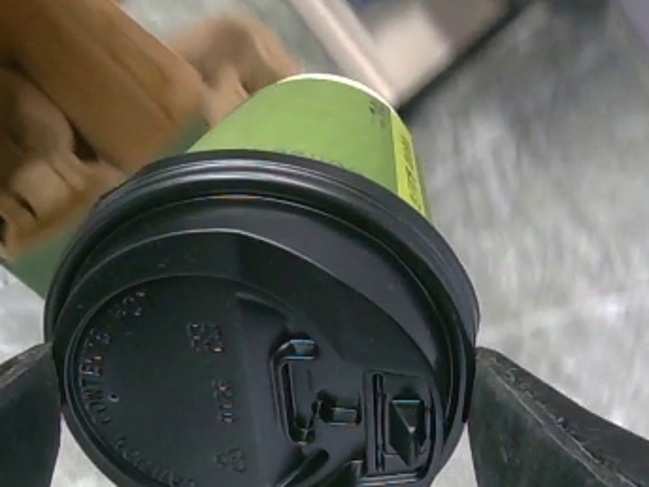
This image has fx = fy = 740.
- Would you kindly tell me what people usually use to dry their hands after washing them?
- A towel
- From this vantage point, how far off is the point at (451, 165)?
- Seen from the camera, the point at (451, 165) lies at a depth of 63.1 centimetres.
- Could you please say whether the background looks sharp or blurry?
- The background looks blurry.
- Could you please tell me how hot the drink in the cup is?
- I'm sorry, but I can't tell the temperature of anything inside the cup from a photo.
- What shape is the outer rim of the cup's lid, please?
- The outer rim of the lid is round.
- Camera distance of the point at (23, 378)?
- The point at (23, 378) lies at roughly 12.2 centimetres from the camera.
